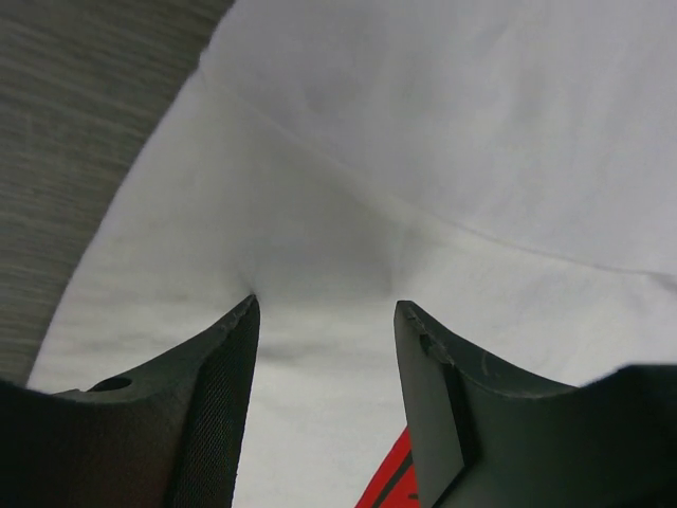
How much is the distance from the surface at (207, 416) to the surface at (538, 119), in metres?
Roughly 0.135m in a straight line.
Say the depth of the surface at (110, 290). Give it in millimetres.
141mm from the camera.
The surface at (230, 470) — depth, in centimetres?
That's 10.4cm.
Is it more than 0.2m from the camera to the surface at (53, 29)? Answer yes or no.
no
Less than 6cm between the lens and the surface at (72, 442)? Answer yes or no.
yes
